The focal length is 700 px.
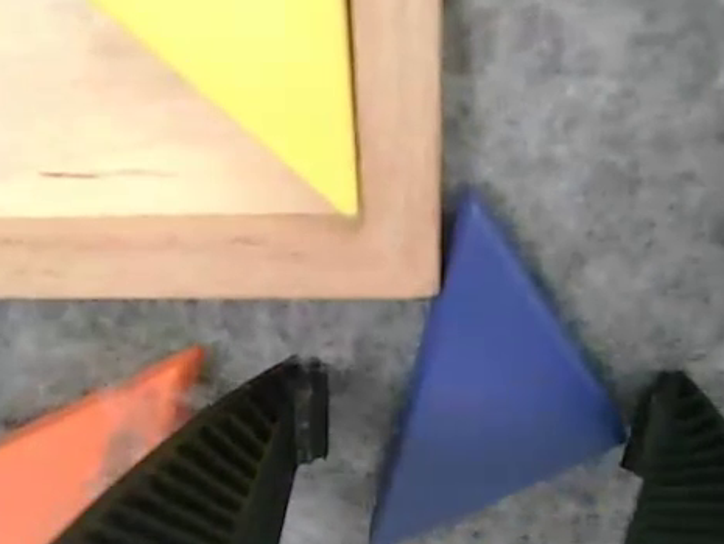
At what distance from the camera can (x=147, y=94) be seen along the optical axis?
97 mm

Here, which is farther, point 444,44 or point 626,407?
point 626,407

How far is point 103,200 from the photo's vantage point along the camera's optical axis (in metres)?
0.105

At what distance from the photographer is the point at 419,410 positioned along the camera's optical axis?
0.112 metres

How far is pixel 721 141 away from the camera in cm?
9.3

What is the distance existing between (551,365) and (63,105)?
81mm

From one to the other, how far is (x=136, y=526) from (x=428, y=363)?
4.7 cm

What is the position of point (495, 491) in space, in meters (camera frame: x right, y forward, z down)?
(0.022, 0.118, 0.037)

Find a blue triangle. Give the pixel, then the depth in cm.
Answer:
[485, 371], 10.8 cm

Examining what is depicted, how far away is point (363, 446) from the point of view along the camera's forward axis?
0.407 feet

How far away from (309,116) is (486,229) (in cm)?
3.0

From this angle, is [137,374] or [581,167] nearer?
[581,167]

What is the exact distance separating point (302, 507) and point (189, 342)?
0.131ft

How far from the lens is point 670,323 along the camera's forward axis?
0.107 m

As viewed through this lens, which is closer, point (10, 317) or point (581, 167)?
point (581, 167)

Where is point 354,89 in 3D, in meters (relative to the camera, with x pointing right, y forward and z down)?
(-0.001, 0.087, -0.023)

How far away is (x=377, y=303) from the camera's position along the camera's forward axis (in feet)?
0.361

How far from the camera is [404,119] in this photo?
8.9 cm
